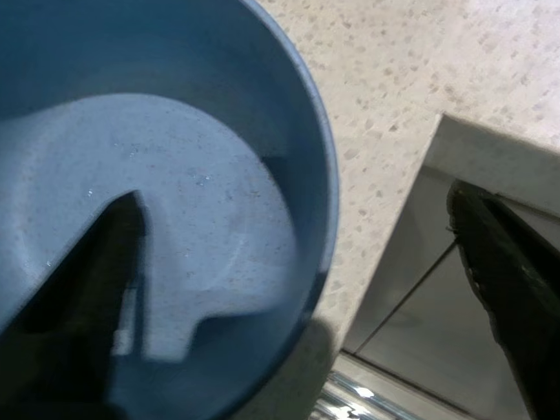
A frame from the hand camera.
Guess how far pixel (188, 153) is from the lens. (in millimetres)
The z-distance from the camera to pixel (188, 153) is 150 millimetres.
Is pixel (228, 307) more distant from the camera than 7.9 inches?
No
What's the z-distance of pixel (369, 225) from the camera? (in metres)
Seen from the camera, pixel (369, 225) lies at a depth of 0.146 metres.
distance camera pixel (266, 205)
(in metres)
Seen from the camera, pixel (266, 205) lies at a depth of 0.143 metres.
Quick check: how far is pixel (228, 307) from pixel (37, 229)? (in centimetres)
The vector from pixel (228, 307) to pixel (37, 229) has a length of 7.4 centimetres.
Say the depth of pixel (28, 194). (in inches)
In this image, the depth of pixel (28, 194) is roughly 5.8 inches.
